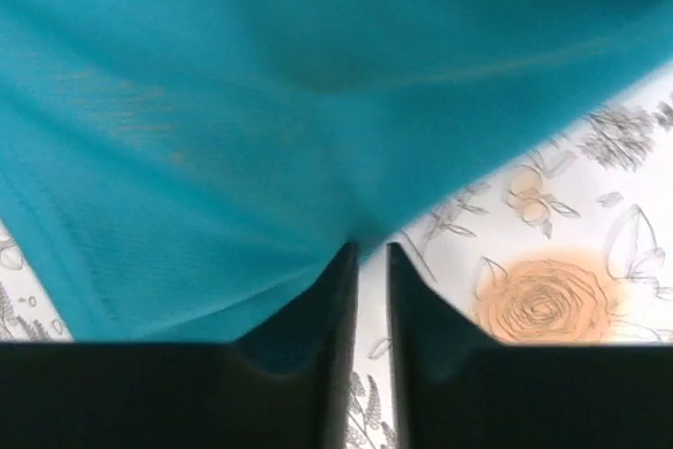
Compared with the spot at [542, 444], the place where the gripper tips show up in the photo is higher.
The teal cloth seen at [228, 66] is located 65 millimetres from the end effector's fingertips.
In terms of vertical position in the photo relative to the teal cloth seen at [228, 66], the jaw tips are further down.
